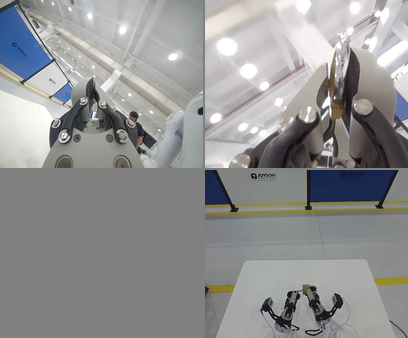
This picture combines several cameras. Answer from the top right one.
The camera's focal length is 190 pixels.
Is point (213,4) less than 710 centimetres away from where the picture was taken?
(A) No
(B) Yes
(B) Yes
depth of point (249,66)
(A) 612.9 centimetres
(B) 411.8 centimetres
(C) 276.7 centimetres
(B) 411.8 centimetres
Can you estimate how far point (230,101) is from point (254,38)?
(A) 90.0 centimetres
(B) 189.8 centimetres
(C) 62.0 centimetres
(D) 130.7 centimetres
(B) 189.8 centimetres
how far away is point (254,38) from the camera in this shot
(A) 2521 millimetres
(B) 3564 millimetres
(B) 3564 millimetres
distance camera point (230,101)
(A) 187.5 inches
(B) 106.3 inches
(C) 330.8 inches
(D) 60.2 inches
(A) 187.5 inches
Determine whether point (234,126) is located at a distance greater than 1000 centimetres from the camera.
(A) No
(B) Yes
(A) No
